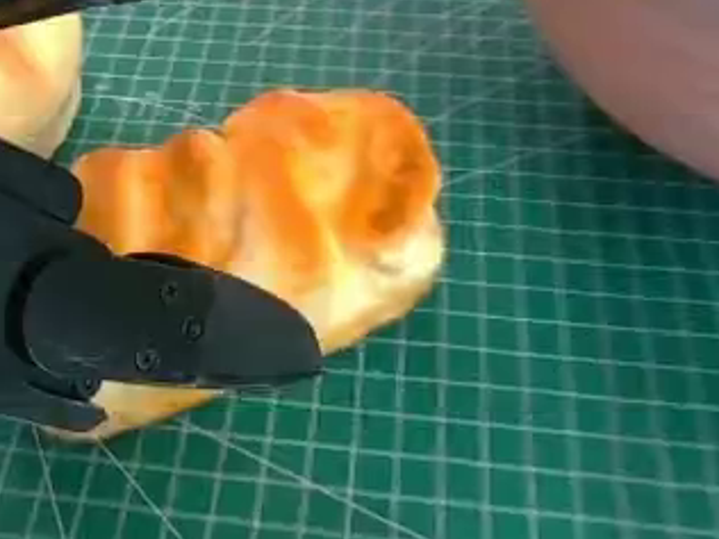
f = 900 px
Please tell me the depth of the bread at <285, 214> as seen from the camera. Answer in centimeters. 19.5cm
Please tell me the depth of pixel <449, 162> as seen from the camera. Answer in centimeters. 25.9cm
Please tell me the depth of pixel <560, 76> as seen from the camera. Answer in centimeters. 28.4cm
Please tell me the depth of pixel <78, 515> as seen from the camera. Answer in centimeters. 19.3cm
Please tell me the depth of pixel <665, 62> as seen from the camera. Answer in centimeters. 19.3cm
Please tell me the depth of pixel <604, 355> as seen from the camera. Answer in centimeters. 22.5cm
